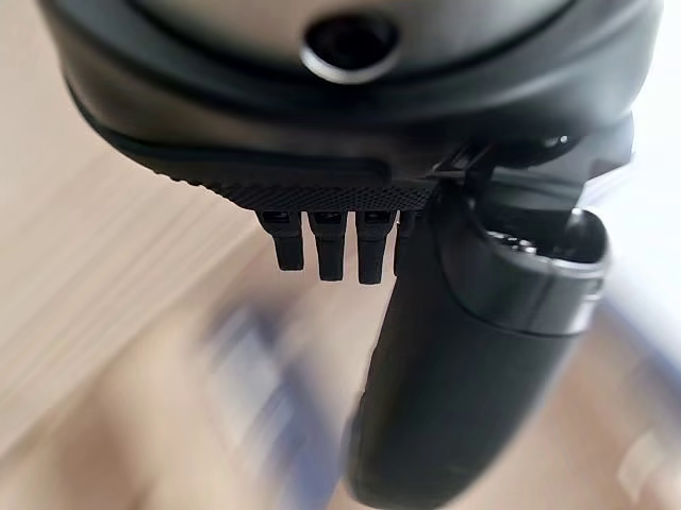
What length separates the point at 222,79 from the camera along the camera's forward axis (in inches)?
1.74

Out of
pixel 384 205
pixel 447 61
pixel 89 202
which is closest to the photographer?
pixel 447 61

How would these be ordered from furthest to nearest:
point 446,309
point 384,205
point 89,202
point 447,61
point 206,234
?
point 206,234
point 89,202
point 384,205
point 446,309
point 447,61

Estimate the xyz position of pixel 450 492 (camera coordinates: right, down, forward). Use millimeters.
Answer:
(25, 60, 86)

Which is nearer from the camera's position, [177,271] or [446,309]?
[446,309]

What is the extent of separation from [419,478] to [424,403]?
0.090ft

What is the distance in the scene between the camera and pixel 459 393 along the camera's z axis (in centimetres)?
6.9

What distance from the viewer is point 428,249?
65 millimetres

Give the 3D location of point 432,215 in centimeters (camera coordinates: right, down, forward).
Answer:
(1.5, -1.1, 6.5)

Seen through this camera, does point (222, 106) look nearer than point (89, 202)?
Yes

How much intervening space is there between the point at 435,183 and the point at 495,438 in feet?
0.193

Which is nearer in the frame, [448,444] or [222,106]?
[222,106]

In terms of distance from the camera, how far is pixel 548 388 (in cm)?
6.8

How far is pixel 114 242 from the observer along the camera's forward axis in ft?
0.905

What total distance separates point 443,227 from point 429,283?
12 millimetres

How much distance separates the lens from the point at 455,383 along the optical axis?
6.9 cm

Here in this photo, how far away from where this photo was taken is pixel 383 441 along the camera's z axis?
0.278ft

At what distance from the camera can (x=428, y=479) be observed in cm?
8.5

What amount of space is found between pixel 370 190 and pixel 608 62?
47 mm

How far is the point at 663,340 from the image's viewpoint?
30.6cm

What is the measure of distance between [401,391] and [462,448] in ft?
0.065

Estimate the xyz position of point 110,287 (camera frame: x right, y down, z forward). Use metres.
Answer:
(-0.240, 0.019, 0.313)

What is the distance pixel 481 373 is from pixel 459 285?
19mm
